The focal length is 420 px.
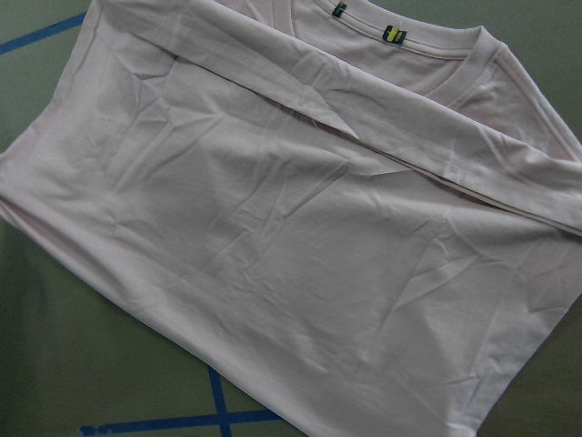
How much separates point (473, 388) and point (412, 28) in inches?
11.30

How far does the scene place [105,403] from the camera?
410mm

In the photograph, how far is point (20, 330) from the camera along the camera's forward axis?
16.96 inches

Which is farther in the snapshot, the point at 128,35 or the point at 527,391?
the point at 128,35

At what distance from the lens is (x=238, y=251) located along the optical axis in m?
0.373

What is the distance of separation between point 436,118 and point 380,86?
52mm

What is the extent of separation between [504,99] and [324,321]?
227 mm

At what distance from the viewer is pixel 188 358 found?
387 millimetres

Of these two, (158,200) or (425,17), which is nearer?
(425,17)

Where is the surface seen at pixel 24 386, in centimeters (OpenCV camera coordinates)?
(-27.7, 17.5, 43.2)

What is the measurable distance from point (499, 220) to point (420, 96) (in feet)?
0.376

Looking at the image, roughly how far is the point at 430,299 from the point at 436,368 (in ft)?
0.181

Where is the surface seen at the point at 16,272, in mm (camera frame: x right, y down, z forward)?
(-282, 57, 429)

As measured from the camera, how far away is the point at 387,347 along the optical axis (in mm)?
346

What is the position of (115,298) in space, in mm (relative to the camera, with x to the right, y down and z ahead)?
(-169, 77, 401)

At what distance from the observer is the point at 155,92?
38.5 cm

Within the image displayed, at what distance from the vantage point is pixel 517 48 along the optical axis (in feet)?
1.040

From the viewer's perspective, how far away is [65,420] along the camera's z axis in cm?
42.2

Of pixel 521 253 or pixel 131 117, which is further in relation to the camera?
pixel 131 117

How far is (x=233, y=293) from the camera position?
0.376m

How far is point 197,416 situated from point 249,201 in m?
0.205
